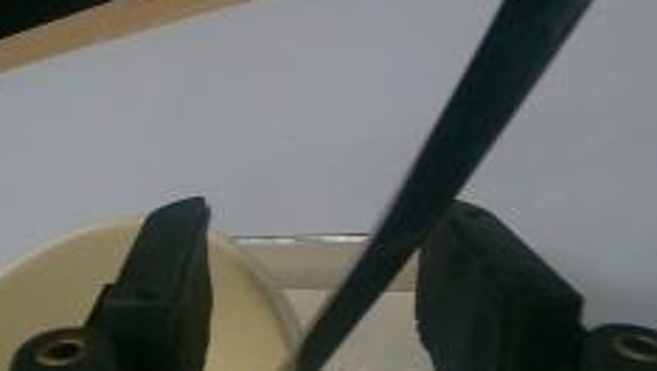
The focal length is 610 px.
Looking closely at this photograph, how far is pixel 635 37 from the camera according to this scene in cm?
20.7

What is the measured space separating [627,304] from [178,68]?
0.807 feet

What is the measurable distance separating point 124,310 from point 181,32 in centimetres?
30.7

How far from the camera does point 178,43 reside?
1.124ft

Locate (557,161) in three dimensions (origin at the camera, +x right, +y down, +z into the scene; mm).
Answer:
(66, -7, 187)

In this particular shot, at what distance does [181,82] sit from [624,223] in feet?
0.72

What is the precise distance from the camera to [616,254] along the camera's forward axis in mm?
162

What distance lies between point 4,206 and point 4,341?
0.621ft

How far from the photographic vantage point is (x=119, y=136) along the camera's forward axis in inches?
11.97

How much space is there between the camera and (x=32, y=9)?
140.1 cm

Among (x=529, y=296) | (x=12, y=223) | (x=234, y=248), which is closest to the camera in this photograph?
(x=529, y=296)

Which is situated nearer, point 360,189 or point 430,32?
point 360,189

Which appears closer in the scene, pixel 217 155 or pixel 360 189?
pixel 360 189

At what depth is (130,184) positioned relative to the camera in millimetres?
273

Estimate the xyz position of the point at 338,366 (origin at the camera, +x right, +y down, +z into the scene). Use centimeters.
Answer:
(0.2, 5.0, 16.9)

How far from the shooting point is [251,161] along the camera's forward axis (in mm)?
247

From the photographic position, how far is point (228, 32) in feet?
1.07

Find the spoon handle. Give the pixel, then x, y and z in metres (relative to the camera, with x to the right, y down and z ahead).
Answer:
(450,136), at (0.011, -0.004, 0.056)
